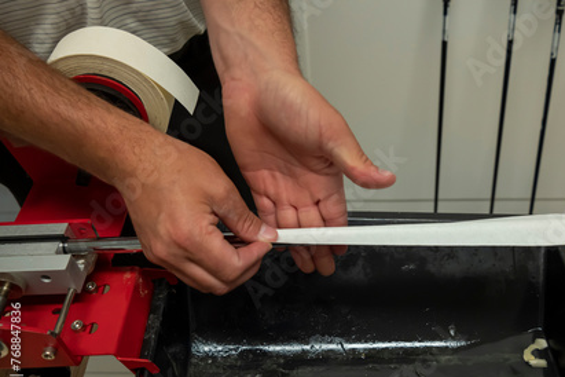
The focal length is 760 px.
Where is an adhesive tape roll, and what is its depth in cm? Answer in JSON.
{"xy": [127, 69], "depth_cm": 66.9}
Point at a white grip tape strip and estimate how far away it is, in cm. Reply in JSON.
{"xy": [458, 234], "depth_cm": 66.3}
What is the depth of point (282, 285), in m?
0.743
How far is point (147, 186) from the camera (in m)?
0.624
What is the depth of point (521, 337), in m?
0.735
